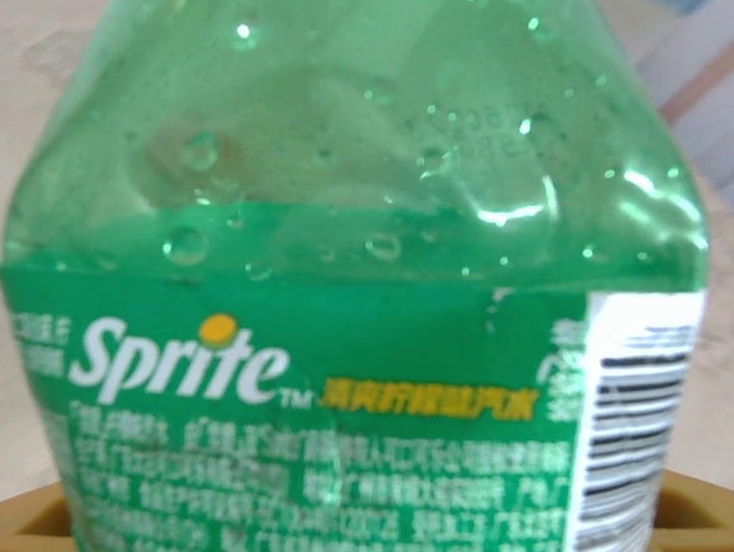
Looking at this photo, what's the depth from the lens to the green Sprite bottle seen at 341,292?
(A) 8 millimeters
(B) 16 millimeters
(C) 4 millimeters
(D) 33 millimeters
D
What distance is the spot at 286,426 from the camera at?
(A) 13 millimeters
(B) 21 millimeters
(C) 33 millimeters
C
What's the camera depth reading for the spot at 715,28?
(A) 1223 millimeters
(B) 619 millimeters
B
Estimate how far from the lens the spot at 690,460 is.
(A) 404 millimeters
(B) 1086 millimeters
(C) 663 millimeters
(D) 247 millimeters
A
